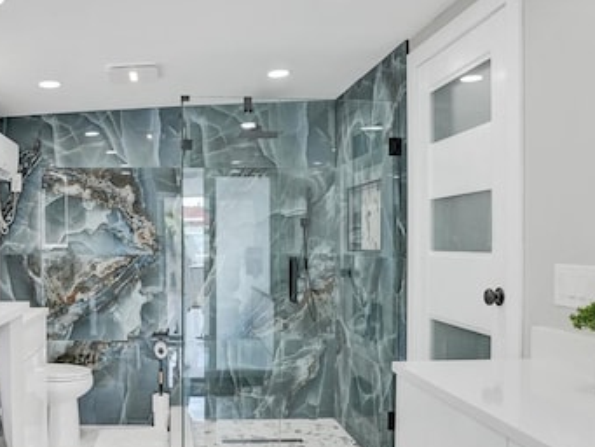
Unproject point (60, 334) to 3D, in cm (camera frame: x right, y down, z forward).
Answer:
(-171, 80, 382)

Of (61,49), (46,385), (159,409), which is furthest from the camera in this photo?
(159,409)

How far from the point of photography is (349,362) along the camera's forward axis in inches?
131

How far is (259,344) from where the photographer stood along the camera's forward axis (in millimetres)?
3178

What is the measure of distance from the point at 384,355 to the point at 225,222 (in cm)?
112

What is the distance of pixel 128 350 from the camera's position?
12.8 feet

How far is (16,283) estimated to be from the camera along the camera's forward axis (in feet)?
12.5

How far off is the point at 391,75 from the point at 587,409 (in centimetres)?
212

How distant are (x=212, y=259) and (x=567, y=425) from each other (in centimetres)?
222

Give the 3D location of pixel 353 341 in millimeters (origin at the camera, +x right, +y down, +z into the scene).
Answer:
(300, 676, 3330)

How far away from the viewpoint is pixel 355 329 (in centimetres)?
332

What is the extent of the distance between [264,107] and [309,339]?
1.33 metres

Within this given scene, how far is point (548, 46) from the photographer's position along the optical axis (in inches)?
76.1

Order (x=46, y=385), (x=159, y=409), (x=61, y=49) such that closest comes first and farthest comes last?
(x=61, y=49), (x=46, y=385), (x=159, y=409)

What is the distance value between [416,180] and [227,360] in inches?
55.2

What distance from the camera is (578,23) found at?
5.93 feet

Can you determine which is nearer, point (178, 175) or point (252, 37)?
point (252, 37)

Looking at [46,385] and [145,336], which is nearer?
[46,385]

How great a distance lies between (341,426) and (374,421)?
21 centimetres

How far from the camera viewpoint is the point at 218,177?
10.3ft

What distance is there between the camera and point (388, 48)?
9.66 feet

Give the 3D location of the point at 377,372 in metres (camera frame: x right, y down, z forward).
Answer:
(0.42, 0.82, 3.21)

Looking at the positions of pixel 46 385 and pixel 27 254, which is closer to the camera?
pixel 46 385
